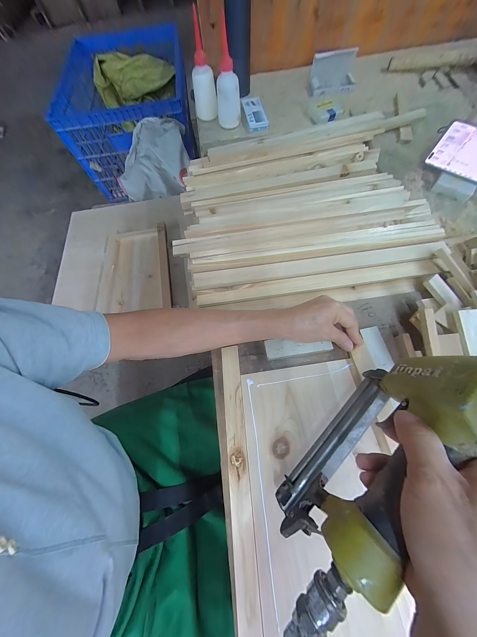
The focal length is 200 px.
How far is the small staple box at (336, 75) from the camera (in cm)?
59.1
